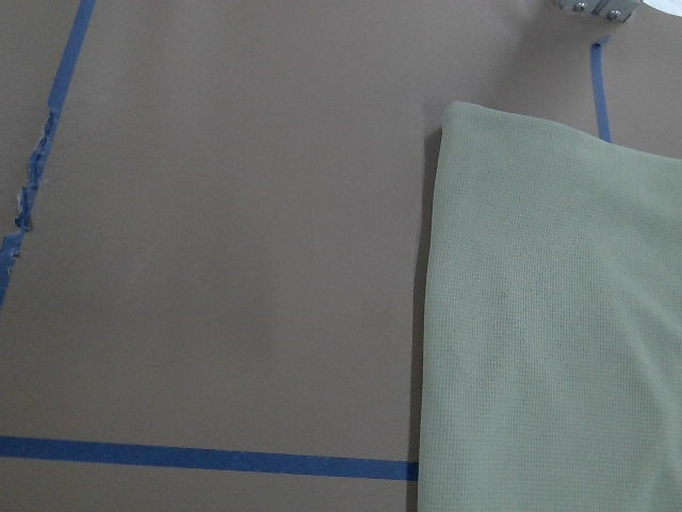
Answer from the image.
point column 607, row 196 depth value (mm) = 371
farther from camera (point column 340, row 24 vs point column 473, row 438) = point column 340, row 24
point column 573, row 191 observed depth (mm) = 367
